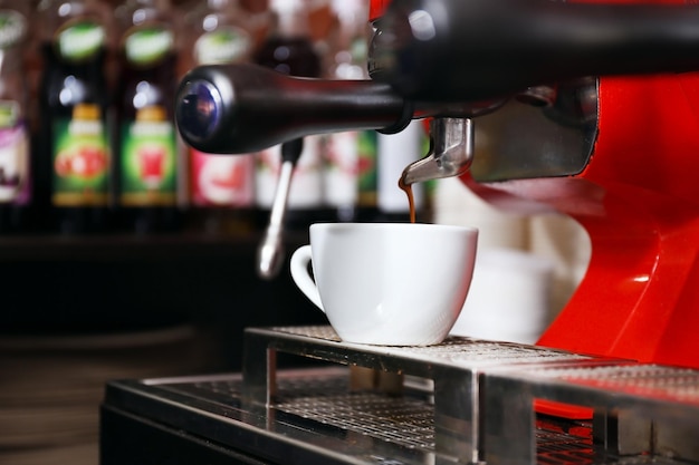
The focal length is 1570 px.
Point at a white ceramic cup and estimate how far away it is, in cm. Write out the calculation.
Pixel: (388, 279)
Endpoints: (291, 274), (470, 281)
Span in pixels = sqrt((470 - 291)^2 + (281 - 274)^2) = 179 px
Real span ≈ 9.4 cm
Distance = focal length * real span / span in pixels = 1570 * 9.4 / 179 = 82.4 cm
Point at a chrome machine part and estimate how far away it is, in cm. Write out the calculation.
Pixel: (278, 213)
Endpoints: (265, 278), (294, 139)
Span in pixels = sqrt((294 - 265)^2 + (278 - 139)^2) = 142 px
Real span ≈ 8.9 cm
Distance = focal length * real span / span in pixels = 1570 * 8.9 / 142 = 98.4 cm
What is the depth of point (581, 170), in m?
0.861
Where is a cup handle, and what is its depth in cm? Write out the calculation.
Pixel: (304, 274)
Endpoints: (296, 249), (321, 309)
Span in pixels = sqrt((321 - 296)^2 + (309 - 249)^2) = 65 px
Real span ≈ 3.8 cm
Distance = focal length * real span / span in pixels = 1570 * 3.8 / 65 = 91.8 cm
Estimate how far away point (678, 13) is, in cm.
67.8
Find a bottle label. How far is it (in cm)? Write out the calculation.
Pixel: (80, 158)
Endpoints: (79, 205), (83, 104)
Span in pixels = sqrt((83 - 79)^2 + (205 - 104)^2) = 101 px
Real span ≈ 9.7 cm
Distance = focal length * real span / span in pixels = 1570 * 9.7 / 101 = 150.8 cm
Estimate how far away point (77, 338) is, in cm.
144.7
